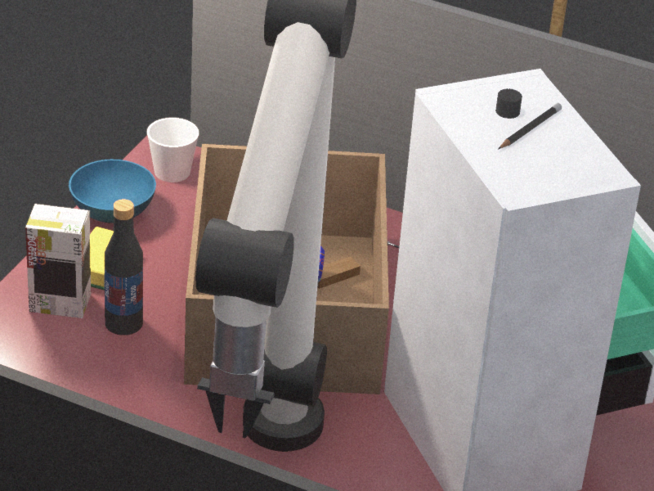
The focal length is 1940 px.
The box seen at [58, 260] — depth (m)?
3.00 m

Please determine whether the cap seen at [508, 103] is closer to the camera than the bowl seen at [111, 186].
yep

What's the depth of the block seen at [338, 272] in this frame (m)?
3.17 m

